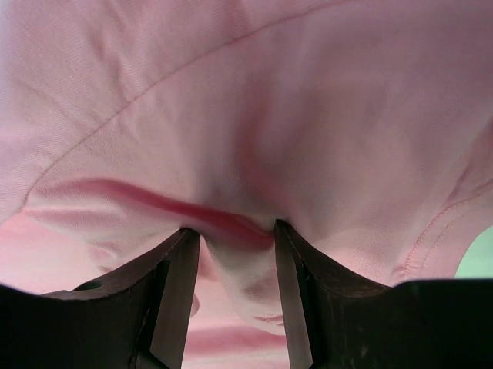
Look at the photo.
Query: how far is the pink cloth near x=216, y=117 in front of gripper along the direction its pointing
In mm, please. Return JSON.
Result: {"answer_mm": 21}
Query: Which way is the pink cloth near x=216, y=117 from the fingertips, left or right, and how far in mm? Return JSON. Count right as positive.
Result: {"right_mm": -7}
